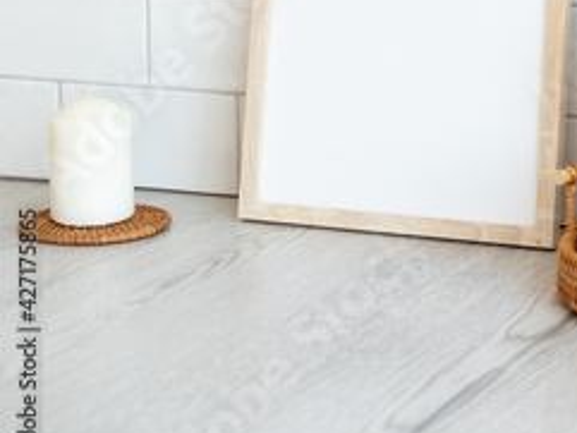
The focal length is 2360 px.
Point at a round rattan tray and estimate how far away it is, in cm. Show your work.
Location: (106, 233)
Edges: (20, 228), (171, 221)
Span in pixels = √((171 − 20)² + (228 − 221)²) = 151 px
True span ≈ 10.8 cm
Distance = focal length × true span / span in pixels = 2360 × 10.8 / 151 = 168.8 cm
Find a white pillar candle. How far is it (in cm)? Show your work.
Location: (92, 163)
Edges: (89, 96), (89, 226)
Span in pixels = 226 − 96 = 130 px
True span ≈ 9.2 cm
Distance = focal length × true span / span in pixels = 2360 × 9.2 / 130 = 167.0 cm
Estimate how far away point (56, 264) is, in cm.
162.0
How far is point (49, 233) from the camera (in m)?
1.673
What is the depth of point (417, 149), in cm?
167.9
